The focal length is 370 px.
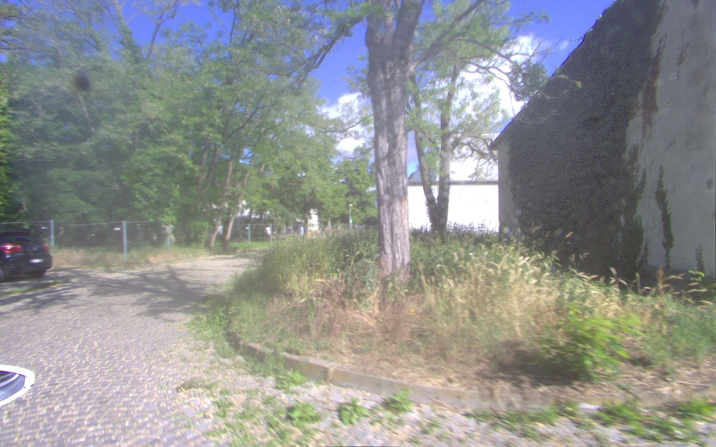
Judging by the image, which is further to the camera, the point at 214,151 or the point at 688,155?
the point at 214,151

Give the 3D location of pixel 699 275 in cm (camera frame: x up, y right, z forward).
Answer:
(-62, 490, 526)

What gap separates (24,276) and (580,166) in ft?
57.5

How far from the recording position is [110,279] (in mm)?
11695

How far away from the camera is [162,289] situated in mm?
9780

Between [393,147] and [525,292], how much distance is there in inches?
97.1

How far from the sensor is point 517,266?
4611 mm

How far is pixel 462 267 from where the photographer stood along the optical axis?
4881 mm

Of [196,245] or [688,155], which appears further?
[196,245]

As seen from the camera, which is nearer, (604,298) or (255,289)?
(604,298)

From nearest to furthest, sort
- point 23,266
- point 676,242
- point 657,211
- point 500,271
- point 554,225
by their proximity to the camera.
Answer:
point 500,271
point 676,242
point 657,211
point 554,225
point 23,266

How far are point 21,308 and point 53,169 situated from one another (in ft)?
131

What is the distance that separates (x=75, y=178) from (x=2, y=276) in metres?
24.9

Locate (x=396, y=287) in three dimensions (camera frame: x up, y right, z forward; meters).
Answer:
(-0.76, 0.53, 5.10)

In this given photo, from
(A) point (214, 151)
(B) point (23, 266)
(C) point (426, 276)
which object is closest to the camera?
(C) point (426, 276)

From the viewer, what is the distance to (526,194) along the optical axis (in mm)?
11379

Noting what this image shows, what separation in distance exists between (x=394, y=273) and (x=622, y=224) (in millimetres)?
5209

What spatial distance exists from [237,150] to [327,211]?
35299 mm

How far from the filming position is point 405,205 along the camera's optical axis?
17.0 ft

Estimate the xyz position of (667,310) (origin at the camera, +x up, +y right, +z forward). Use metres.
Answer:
(-0.95, 3.78, 4.48)

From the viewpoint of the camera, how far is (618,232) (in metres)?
7.39

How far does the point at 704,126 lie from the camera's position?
541 centimetres

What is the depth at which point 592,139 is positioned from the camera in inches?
306
